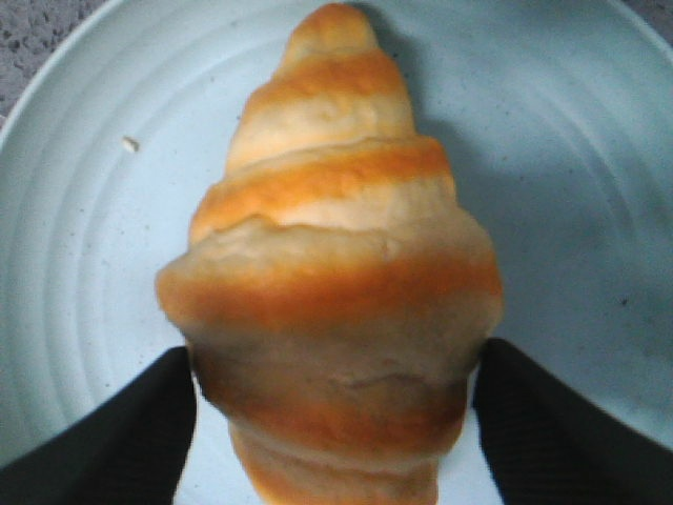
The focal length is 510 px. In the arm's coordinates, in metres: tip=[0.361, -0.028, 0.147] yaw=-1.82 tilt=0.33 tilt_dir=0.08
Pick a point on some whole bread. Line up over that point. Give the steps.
Whole bread: at (332, 295)
Going straight down, the gripper lands at: (343, 381)
Gap right in the picture ≈ -0.001 m
Gap up in the picture ≈ 0.021 m
Picture right, in the arm's axes = (cos(yaw), sin(yaw)) = (cos(-1.82), sin(-1.82)) = (-0.247, -0.969)
Picture up, in the arm's axes = (-sin(yaw), cos(yaw)) = (0.969, -0.247)
Move = gap right × picture right + gap up × picture up = -0.001 × (-0.247, -0.969) + 0.021 × (0.969, -0.247) = (0.021, -0.004) m
Goal = tip + move = (0.361, -0.028) + (0.021, -0.004) = (0.382, -0.032) m
Distance to move = √(0.021² + (-0.004)²) = 0.021 m
Lined up already (within 0.02 m)? 0.021 ≥ 0.02, so no
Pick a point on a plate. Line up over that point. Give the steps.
Plate: at (545, 97)
Going straight down, the gripper lands at: (343, 381)
Gap right in the picture ≈ 0.054 m
Gap up in the picture ≈ 0.067 m
Picture right, in the arm's axes = (cos(yaw), sin(yaw)) = (cos(-1.82), sin(-1.82)) = (-0.247, -0.969)
Picture up, in the arm's axes = (-sin(yaw), cos(yaw)) = (0.969, -0.247)
Move = gap right × picture right + gap up × picture up = 0.054 × (-0.247, -0.969) + 0.067 × (0.969, -0.247) = (0.052, -0.069) m
Goal = tip + move = (0.361, -0.028) + (0.052, -0.069) = (0.413, -0.097) m
Distance to move = √(0.052² + (-0.069)²) = 0.086 m
Lined up already (within 0.02 m)? 0.086 ≥ 0.02, so no
